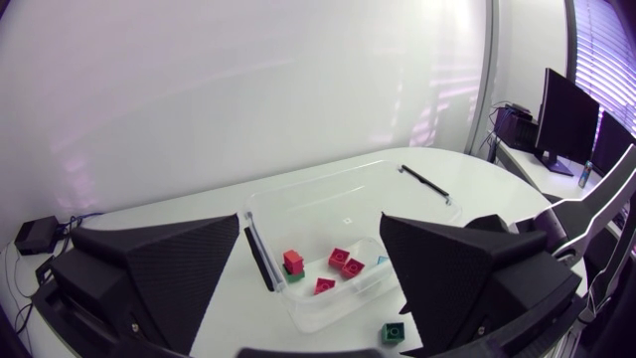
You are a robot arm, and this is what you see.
Operator: Answer this for the image: the point at column 216, row 52 closer to the camera than the point at column 213, row 194? (Y/N)
Robot: Y.
Operator: Please compute the straight-line distance between the point at column 216, row 52 and the point at column 213, row 194. Measure in m. Number only.
Robot: 0.383
Operator: How far does the point at column 439, row 145 sit from the point at column 376, row 105? Measure in m. Number only.
Robot: 0.608
Operator: Can you tell me whether the point at column 263, row 303 or the point at column 376, row 105 is closer to the camera?
Robot: point at column 263, row 303
Operator: Depth to the point at column 439, row 145, please. Measure in m. Number only.
Robot: 1.116
